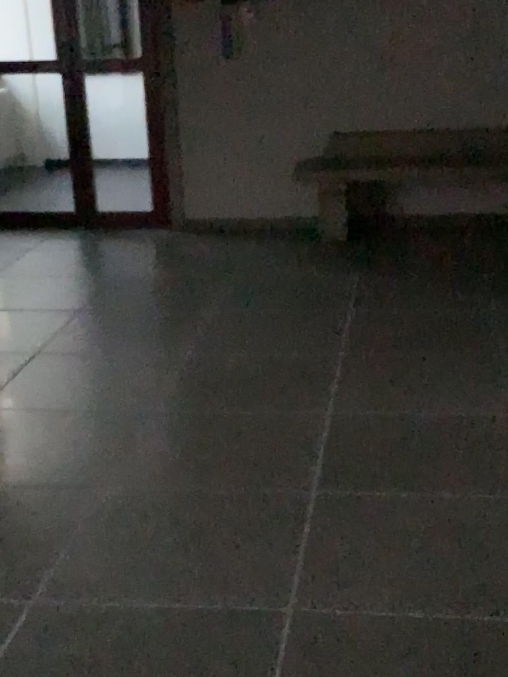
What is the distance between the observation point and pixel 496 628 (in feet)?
8.33

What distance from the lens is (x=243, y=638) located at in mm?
2560

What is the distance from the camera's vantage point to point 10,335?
4973 mm

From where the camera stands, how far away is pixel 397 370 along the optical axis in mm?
4298

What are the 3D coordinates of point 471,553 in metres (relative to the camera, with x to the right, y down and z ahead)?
(0.59, 0.59, 2.88)

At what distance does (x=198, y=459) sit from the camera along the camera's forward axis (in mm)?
3579

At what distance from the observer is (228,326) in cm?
496

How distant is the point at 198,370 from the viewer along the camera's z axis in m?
4.41

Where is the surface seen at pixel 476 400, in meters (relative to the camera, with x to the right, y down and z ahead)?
(0.83, 0.23, 3.95)

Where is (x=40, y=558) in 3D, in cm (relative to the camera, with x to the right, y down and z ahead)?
(-61, 62, 299)

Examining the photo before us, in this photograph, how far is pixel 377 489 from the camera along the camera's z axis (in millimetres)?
3293

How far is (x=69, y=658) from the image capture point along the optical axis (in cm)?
252
